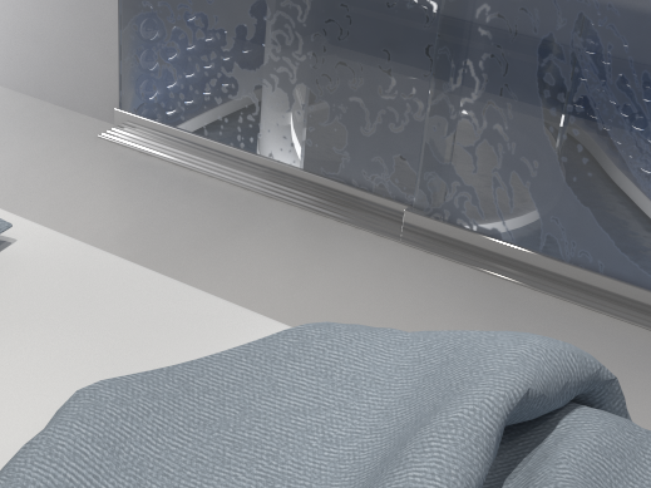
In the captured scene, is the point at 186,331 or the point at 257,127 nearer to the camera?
the point at 186,331

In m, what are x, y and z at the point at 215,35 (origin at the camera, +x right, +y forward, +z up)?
(-0.31, 3.12, 0.59)

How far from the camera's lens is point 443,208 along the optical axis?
2.95 meters

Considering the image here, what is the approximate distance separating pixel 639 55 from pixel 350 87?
776 mm

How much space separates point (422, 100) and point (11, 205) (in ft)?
3.74

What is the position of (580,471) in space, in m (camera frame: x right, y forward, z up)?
(0.33, 1.49, -0.30)

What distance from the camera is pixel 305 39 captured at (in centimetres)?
298

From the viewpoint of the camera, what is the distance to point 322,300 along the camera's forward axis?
2.72 metres

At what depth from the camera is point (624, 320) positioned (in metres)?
2.75

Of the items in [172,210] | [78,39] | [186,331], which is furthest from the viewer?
[78,39]

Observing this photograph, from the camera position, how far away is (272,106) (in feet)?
10.2

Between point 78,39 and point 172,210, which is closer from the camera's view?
point 172,210

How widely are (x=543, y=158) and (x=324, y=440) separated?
1.38 meters

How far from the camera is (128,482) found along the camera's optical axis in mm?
1454

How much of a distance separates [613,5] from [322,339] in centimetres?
119

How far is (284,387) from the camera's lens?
1.67m

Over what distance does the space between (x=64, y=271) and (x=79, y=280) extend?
4 cm

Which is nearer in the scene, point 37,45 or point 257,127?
point 257,127

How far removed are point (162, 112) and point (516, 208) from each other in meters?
1.14

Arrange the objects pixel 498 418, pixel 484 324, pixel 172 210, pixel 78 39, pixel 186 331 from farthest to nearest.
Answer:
pixel 78 39 > pixel 172 210 > pixel 484 324 > pixel 186 331 > pixel 498 418

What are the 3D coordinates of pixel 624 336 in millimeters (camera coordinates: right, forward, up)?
(710, 2696, -220)

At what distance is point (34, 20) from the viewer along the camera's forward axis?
3482 mm

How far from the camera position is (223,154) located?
3.28m
